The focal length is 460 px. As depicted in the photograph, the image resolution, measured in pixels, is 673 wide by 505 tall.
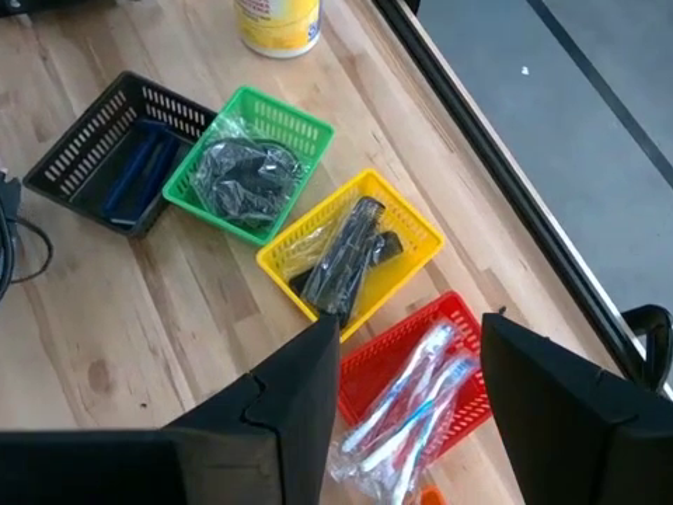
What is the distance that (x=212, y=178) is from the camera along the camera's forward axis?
451 mm

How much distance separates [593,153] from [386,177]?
1.46 m

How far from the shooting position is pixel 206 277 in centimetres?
47.0

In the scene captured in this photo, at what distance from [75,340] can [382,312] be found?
0.29 m

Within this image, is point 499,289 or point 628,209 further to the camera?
point 628,209

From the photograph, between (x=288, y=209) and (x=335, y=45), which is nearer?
(x=288, y=209)

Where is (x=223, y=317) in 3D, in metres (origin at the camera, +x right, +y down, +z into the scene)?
(-0.110, 0.064, 0.458)

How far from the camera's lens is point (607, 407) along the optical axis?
0.06m

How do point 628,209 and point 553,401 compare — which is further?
point 628,209

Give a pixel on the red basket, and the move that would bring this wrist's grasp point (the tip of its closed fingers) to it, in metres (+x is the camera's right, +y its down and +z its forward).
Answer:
[460,323], offset (0.102, 0.050, 0.329)

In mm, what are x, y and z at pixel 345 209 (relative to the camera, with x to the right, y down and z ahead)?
(10, -45, 480)

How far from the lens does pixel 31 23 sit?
1.826 ft

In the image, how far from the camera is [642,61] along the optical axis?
1857 mm

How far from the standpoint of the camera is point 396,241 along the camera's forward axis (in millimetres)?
487

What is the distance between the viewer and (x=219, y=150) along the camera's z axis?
46.0cm

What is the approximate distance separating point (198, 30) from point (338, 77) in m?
0.18

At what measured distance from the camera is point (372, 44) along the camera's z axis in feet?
1.98

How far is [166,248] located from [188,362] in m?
0.12
